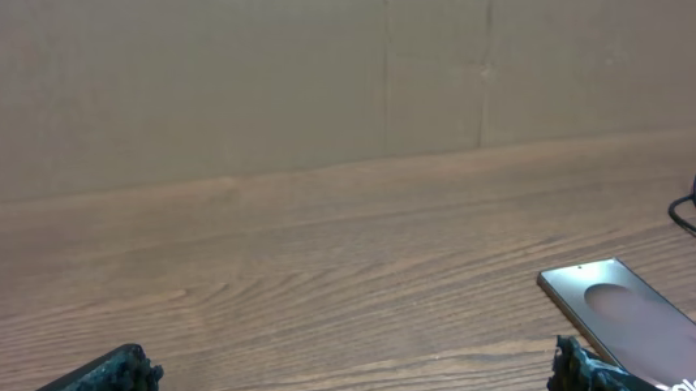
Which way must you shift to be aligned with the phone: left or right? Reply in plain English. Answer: It's right for the phone.
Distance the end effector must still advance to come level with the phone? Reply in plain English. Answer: Approx. 16.6 cm.
